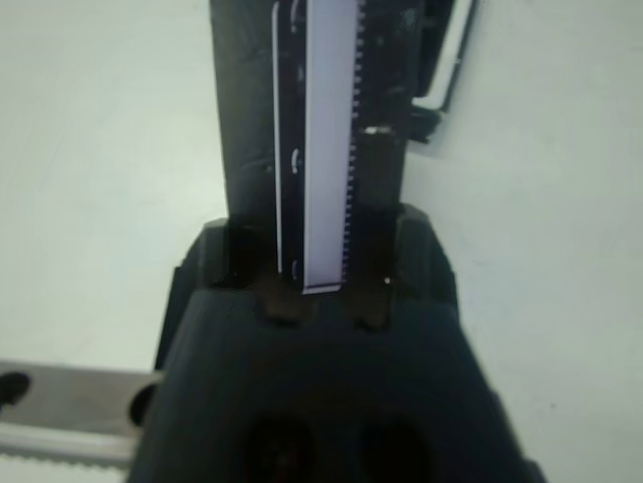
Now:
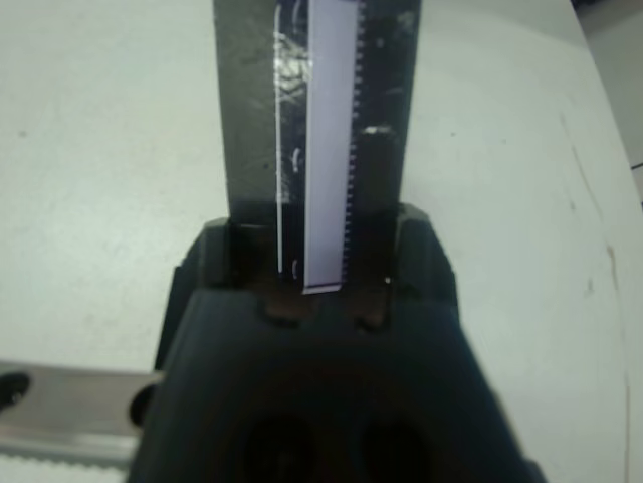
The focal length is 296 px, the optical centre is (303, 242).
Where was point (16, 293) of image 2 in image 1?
[190, 111]
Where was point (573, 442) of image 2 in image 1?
[633, 343]
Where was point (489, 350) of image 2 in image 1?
[558, 232]
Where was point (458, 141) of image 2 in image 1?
[580, 43]
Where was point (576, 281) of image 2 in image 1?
out of view
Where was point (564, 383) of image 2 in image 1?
[639, 286]
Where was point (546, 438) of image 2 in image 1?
[600, 326]
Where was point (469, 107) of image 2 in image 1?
[600, 15]
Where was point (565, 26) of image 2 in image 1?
out of view
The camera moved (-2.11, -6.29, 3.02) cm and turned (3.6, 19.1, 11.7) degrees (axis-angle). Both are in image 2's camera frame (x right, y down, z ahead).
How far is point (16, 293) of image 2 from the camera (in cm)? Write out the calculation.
Same point in image 1: (190, 111)
Lens distortion: small
Corrected for the turn = (190, 111) rotated by (-3.6, -19.1, -11.7) degrees = (30, 147)
Disparity in y = 147 - 293 = -146 px
Pixels from centre = 147 - 242 = -95 px
Depth = (focal length * move down - pixels from centre * move ahead) / disparity = (296 * (-6.29) - (-95) * 3.02) / (-146) = (-1861.84 - (-286.9)) / (-146) = -1574.94 / (-146) = 10.8 cm
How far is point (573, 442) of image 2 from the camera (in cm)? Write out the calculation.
Same point in image 1: (633, 343)
Lens distortion: too large to triangulate
Estimated depth: about 12.8 cm
